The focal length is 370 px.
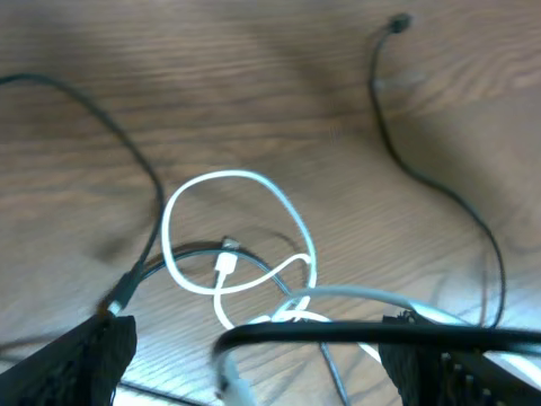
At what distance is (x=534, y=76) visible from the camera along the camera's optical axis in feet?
1.865

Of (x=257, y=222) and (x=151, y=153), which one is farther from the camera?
(x=257, y=222)

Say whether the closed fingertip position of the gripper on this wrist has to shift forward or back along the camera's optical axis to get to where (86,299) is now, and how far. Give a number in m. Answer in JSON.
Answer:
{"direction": "forward", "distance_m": 0.150}

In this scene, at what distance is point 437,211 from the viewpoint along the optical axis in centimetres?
42.1

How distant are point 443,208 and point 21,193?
0.411m

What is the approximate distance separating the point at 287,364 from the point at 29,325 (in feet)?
0.640

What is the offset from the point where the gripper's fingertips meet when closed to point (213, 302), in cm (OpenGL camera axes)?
(-4.1, -4.4, -19.0)

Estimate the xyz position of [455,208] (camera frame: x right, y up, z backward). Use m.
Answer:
(0.218, -0.006, -0.436)

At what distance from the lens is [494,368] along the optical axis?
6.7 cm

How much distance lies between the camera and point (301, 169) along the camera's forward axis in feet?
1.123

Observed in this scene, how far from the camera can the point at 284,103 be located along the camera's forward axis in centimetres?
34.5

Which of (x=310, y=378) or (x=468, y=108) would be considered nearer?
(x=310, y=378)

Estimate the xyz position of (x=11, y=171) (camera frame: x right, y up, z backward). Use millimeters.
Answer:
(-171, 20, -235)

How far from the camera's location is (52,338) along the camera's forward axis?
0.761 ft

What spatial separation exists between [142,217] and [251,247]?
0.092 metres

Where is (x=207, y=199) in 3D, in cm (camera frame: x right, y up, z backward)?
(-5.1, 0.3, -29.6)

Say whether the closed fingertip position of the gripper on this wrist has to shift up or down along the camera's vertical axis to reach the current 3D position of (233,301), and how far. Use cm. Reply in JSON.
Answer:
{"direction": "down", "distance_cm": 4.5}

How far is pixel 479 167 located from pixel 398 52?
0.179 metres

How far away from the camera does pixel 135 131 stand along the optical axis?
27.7cm

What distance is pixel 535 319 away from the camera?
478 mm

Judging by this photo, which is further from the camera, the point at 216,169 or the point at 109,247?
the point at 216,169

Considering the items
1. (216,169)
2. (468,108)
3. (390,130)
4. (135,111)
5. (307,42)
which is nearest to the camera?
(135,111)

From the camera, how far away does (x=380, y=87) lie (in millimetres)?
407

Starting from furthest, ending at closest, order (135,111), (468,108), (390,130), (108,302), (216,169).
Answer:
1. (468,108)
2. (390,130)
3. (216,169)
4. (135,111)
5. (108,302)

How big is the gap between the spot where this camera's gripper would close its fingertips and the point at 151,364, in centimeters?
19.9

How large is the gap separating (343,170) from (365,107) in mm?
80

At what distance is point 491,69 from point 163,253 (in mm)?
511
